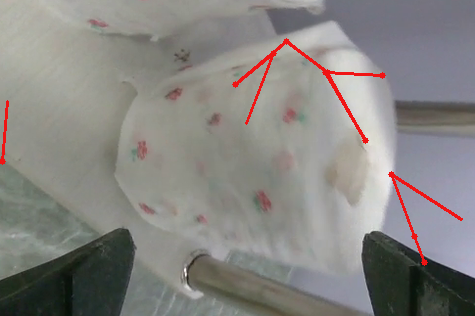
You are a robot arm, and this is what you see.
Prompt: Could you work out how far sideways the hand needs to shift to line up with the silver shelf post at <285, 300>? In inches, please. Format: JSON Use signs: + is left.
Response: {"left_in": -0.6}

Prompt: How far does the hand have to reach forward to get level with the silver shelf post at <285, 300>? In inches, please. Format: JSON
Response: {"estimate_in": 0.4}

